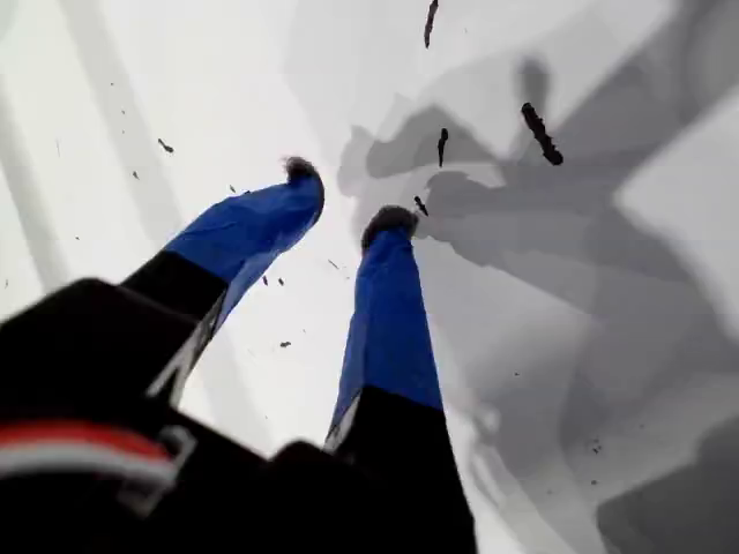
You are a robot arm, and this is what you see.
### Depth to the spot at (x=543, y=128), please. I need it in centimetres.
Roughly 13.9 cm

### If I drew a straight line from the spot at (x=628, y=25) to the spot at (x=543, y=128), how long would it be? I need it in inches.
Roughly 1.1 in

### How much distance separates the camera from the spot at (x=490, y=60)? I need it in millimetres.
Roughly 141 mm

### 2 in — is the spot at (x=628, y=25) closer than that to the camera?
Nope

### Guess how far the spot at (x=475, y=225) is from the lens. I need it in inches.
Roughly 6.3 in

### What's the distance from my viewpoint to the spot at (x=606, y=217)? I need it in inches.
Roughly 5.4 in

